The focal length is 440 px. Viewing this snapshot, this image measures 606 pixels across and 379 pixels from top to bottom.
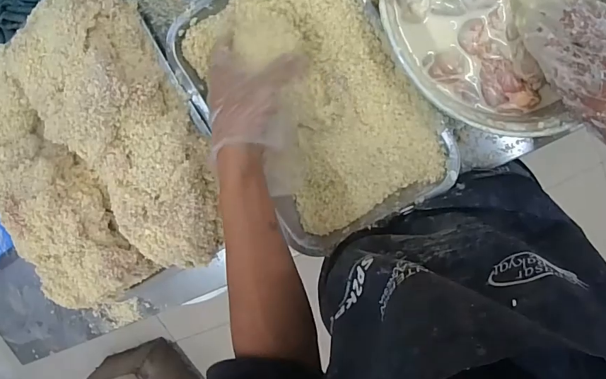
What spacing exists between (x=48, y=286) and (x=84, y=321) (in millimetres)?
233

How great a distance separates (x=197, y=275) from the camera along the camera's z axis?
60.7 cm

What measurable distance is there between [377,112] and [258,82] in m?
0.129

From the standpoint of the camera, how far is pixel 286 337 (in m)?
0.376

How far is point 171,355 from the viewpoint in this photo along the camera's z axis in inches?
64.37

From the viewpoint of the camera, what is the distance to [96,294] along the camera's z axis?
18.10 inches

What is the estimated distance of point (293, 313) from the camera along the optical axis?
388mm

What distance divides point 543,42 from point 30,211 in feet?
1.778

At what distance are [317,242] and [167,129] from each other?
0.675ft

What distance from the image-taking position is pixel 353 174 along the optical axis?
47.4 centimetres

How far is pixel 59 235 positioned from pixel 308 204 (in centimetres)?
29.5

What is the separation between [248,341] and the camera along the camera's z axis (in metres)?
0.376

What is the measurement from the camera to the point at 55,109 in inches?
14.93

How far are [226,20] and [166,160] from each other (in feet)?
0.548

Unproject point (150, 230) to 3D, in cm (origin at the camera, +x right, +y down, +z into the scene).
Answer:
(-16.4, 4.3, 45.1)

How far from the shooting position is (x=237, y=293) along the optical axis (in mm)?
385

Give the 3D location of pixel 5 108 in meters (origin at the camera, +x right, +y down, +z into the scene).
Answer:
(-0.334, -0.093, 0.402)

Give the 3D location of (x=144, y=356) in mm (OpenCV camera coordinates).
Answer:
(-627, 647, 1546)
